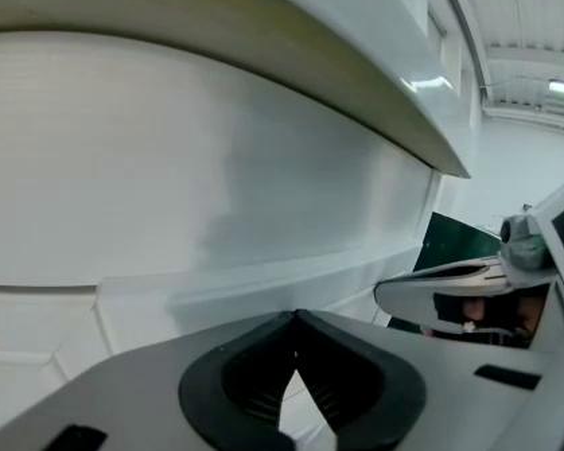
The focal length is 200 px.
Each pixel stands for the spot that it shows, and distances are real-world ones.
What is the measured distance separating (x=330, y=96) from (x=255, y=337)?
123 millimetres

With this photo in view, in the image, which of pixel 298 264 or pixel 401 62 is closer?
pixel 401 62

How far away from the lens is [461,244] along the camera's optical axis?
30.9cm

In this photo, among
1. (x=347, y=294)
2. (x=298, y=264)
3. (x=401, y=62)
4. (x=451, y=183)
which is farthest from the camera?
(x=451, y=183)

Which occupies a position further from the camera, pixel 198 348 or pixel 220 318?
pixel 220 318

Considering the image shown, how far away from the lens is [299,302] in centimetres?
11.8

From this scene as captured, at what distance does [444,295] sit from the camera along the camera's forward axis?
11.8cm

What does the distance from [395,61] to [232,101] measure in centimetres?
7.5

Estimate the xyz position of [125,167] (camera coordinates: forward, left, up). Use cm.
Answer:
(6.3, 5.7, 2.1)

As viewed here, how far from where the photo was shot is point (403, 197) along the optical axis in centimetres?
16.5

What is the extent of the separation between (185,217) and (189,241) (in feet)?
0.037

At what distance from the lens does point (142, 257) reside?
0.252 ft

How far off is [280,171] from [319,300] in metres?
0.085

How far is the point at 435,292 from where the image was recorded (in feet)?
0.404

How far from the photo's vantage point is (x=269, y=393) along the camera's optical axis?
0.078m

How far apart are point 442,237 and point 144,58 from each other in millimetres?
465

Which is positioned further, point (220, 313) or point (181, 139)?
point (220, 313)

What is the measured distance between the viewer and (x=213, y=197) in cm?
8.7

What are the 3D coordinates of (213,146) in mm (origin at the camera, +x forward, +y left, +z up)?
(80, 29, 33)

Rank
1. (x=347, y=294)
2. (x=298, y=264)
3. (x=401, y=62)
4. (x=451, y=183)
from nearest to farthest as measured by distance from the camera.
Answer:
(x=401, y=62) → (x=298, y=264) → (x=347, y=294) → (x=451, y=183)

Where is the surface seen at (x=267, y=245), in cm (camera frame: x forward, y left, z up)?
(10.6, 0.8, -1.1)

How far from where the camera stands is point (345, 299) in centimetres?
14.1

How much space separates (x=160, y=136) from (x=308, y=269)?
0.101m
